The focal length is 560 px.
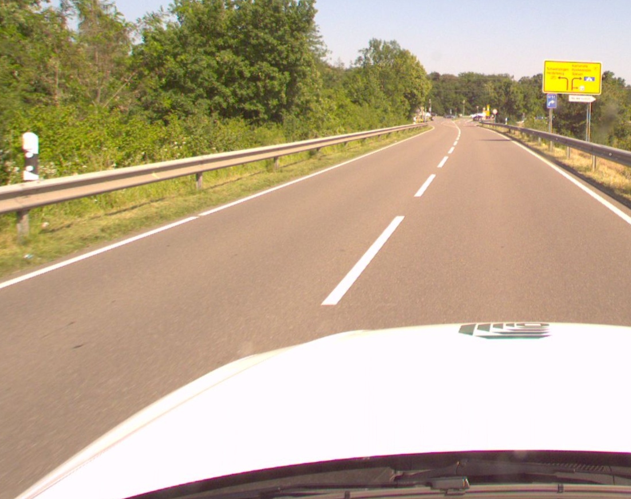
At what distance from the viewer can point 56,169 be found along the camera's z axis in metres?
12.3

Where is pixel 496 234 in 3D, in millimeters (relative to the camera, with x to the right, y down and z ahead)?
(2175, -100, 6738)

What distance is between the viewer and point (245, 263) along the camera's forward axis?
655 cm

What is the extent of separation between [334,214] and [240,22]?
1951 centimetres

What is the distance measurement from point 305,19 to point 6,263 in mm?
18955

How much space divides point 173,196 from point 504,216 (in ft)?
23.5

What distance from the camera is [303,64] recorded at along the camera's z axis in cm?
2556

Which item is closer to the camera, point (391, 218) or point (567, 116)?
point (391, 218)

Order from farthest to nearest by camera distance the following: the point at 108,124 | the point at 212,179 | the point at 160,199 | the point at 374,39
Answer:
the point at 374,39, the point at 212,179, the point at 108,124, the point at 160,199

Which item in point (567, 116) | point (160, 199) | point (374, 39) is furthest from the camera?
point (374, 39)

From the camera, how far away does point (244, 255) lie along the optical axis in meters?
6.87

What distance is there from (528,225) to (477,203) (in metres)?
2.09

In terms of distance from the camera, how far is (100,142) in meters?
12.7

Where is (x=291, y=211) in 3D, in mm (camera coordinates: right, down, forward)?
(-350, -618, 9821)

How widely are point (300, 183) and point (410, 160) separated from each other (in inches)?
239

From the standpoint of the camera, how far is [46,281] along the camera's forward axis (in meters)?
6.51

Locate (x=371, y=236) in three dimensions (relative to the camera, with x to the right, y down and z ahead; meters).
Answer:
(0.71, -0.13, 7.28)

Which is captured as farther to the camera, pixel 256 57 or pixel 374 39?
pixel 374 39

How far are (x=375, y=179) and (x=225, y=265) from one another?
7.80 m

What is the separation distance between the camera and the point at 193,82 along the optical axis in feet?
78.2

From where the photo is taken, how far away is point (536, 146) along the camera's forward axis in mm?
22671

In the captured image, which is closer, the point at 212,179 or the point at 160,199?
the point at 160,199

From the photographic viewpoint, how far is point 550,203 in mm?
8691
